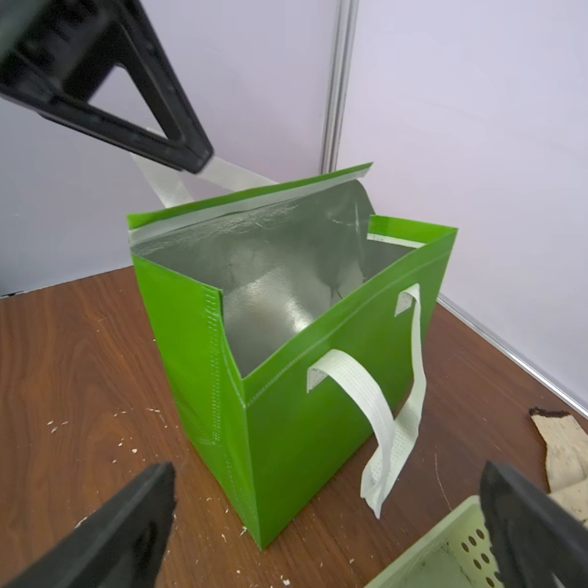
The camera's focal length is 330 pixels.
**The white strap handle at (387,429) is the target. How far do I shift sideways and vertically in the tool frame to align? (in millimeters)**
To center the white strap handle at (387,429) on the tool axis, the gripper moves 49 millimeters to the right and 86 millimeters down.

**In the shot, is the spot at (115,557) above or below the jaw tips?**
The spot at (115,557) appears below the jaw tips in the shot.

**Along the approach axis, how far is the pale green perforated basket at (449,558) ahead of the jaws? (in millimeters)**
It's 124 millimeters.

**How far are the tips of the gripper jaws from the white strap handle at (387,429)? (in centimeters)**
The white strap handle at (387,429) is 13.9 centimeters away.

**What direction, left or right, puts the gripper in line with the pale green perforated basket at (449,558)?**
I'd say right.

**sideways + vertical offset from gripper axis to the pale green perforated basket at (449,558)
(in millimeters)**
Aligning the claw with the pale green perforated basket at (449,558) in the end effector's frame takes 136 millimeters to the right and 280 millimeters down.

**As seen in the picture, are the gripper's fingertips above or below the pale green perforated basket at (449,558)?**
The gripper's fingertips appear above the pale green perforated basket at (449,558) in the picture.

